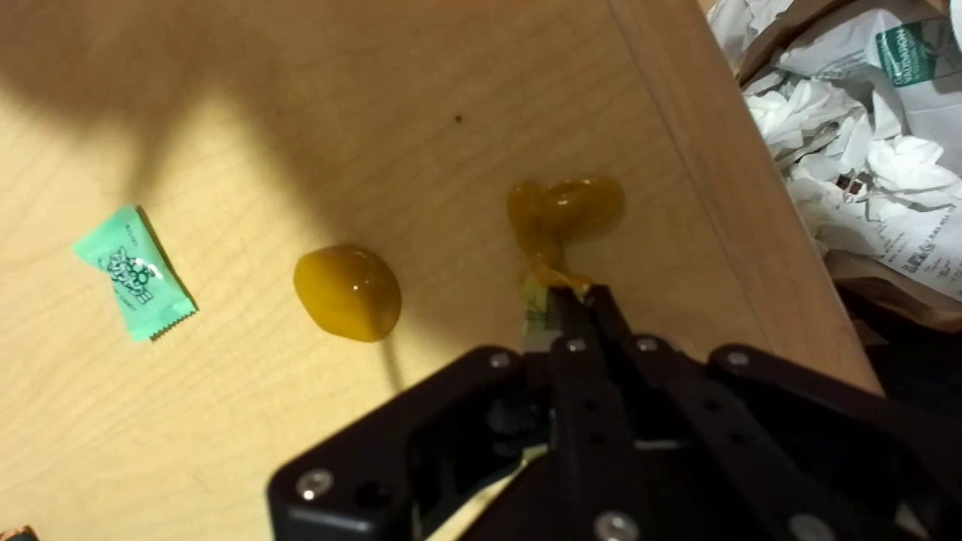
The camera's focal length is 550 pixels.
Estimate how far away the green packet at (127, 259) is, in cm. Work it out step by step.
Real size ≈ 5.8 cm
Opposite edges: (103, 223), (172, 327)
Size in the image = √((172 - 103)² + (327 - 223)²) = 125 px
Depth = focal length · real size / size in the image = 550 · 5.8 / 125 = 25.5 cm
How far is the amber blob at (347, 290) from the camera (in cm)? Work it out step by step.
Real size ≈ 3.7 cm
Opposite edges: (336, 335), (359, 247)
Size in the image = √((359 - 336)² + (335 - 247)²) = 91 px
Depth = focal length · real size / size in the image = 550 · 3.7 / 91 = 22.4 cm
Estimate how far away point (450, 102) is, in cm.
19.7
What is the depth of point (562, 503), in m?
0.080
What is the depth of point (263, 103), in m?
0.226
